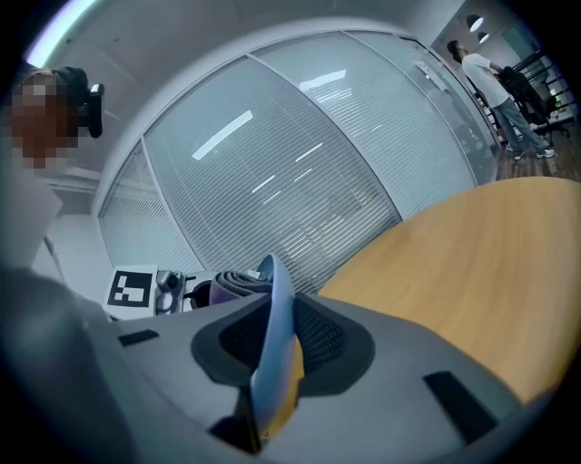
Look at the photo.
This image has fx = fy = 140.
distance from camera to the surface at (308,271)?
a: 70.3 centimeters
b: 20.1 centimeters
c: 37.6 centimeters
a
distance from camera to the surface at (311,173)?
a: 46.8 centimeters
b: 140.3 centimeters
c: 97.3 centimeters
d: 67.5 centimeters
d
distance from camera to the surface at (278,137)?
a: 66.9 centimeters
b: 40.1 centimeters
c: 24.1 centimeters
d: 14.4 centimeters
a
